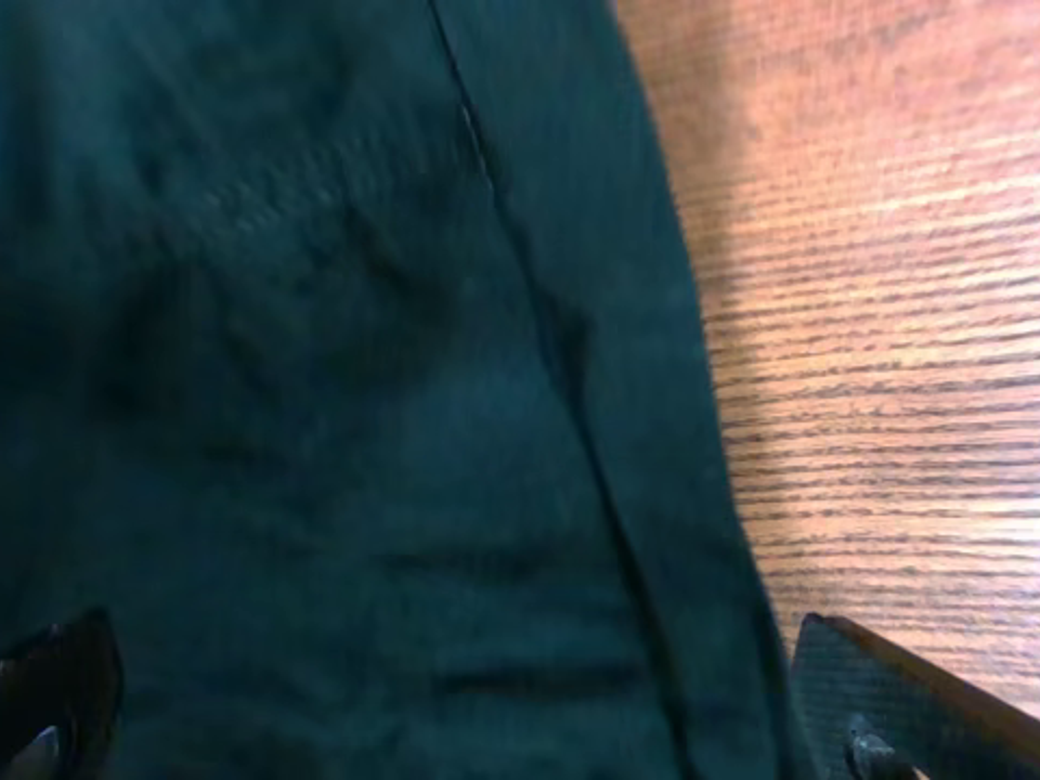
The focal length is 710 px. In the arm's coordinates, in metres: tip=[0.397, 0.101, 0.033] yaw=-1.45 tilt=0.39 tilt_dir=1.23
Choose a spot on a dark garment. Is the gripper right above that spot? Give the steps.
Dark garment: at (245, 349)
Going straight down, the gripper lands at: (541, 531)
Gap right in the picture ≈ -0.064 m
Gap up in the picture ≈ 0.028 m
Picture right, in the arm's axes = (cos(yaw), sin(yaw)) = (cos(-1.45), sin(-1.45)) = (0.121, -0.993)
Picture up, in the arm's axes = (-sin(yaw), cos(yaw)) = (0.993, 0.121)
Move = gap right × picture right + gap up × picture up = -0.064 × (0.121, -0.993) + 0.028 × (0.993, 0.121) = (0.020, 0.067) m
Goal = tip + move = (0.397, 0.101) + (0.020, 0.067) = (0.417, 0.168) m
Distance to move = √(0.020² + 0.067²) = 0.070 m
Lined up (within 0.02 m)? 0.070 ≥ 0.02, so no
